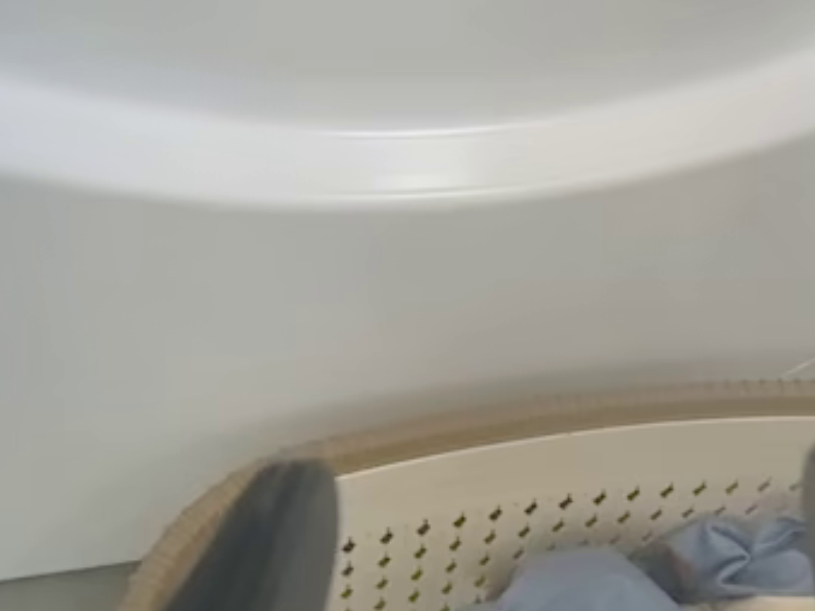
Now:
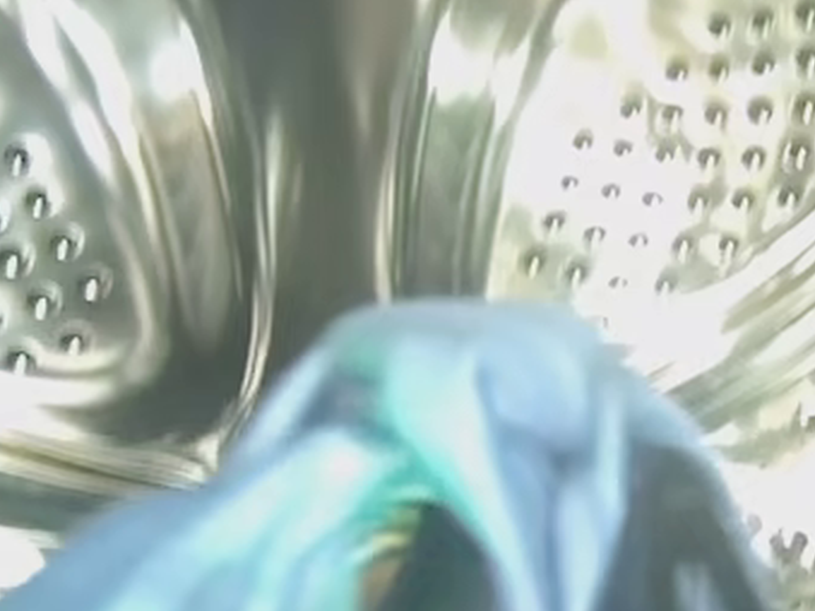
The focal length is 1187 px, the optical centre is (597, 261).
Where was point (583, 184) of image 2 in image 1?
out of view
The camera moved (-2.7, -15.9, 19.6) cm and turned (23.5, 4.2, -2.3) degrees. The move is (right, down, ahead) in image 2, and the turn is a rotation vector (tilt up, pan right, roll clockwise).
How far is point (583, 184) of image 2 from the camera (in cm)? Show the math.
Same point in image 1: out of view, so can't triangulate
Depth ~ 37.9 cm
